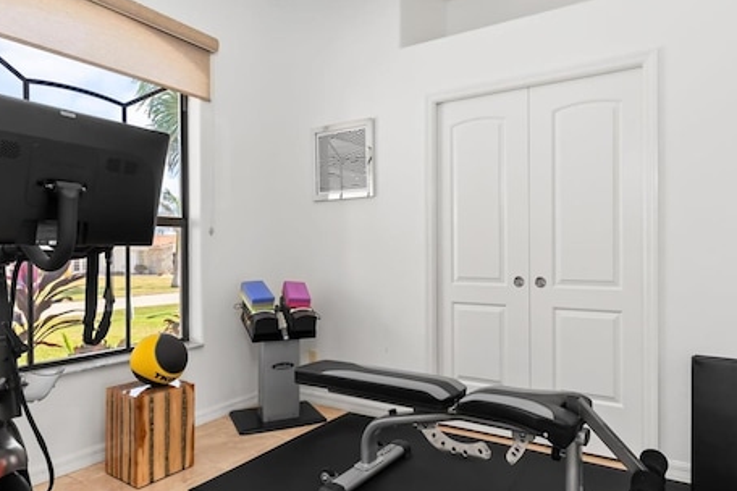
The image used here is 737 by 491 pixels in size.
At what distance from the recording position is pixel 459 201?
11.2 feet

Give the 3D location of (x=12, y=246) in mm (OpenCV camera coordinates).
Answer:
(-977, 3, 1436)

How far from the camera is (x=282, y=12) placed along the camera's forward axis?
166 inches

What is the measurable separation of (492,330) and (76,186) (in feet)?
8.56

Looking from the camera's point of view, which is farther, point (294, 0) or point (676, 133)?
point (294, 0)

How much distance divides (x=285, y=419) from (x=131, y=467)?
1080mm

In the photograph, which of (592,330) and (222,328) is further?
(222,328)

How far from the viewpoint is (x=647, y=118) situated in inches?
107

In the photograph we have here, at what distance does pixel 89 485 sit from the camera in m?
2.64

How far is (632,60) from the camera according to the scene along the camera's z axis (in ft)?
9.00

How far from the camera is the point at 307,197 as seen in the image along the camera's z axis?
408 cm

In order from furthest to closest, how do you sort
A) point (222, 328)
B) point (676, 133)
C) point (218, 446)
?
point (222, 328)
point (218, 446)
point (676, 133)

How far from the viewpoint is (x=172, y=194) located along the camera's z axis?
3536 mm

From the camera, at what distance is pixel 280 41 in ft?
13.7

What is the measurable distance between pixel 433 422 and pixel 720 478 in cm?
134

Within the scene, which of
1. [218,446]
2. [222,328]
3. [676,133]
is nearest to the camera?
[676,133]

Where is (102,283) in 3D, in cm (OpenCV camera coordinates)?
(-164, 24, 320)

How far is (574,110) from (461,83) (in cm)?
77

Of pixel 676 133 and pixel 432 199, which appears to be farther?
pixel 432 199

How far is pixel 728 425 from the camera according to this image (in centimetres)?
227

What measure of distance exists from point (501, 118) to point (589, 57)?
2.00ft

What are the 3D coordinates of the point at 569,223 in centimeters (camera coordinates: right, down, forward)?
(121, -13, 300)

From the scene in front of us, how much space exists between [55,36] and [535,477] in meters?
3.44
